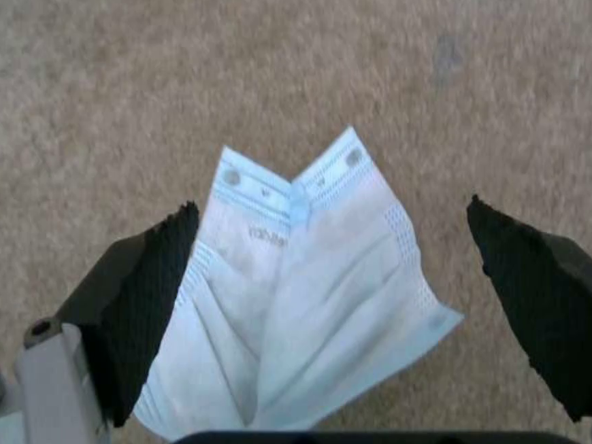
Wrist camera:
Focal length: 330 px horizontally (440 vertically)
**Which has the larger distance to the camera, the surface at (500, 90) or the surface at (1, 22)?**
surface at (1, 22)

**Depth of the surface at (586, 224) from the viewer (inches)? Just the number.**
6

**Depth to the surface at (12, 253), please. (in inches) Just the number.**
8

